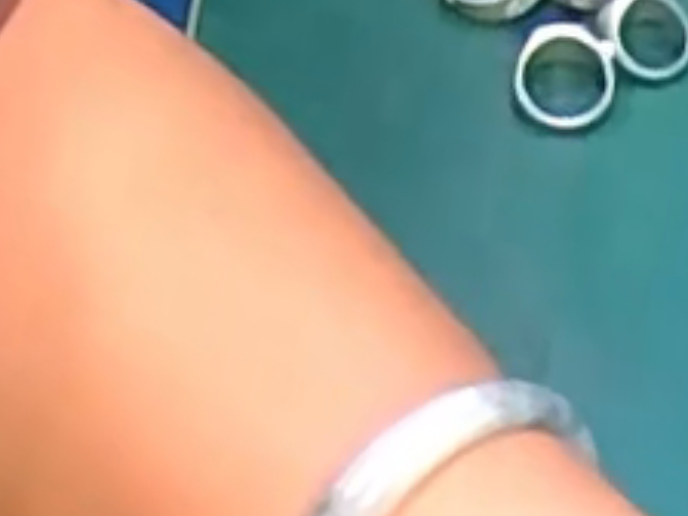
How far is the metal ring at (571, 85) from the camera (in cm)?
39.2
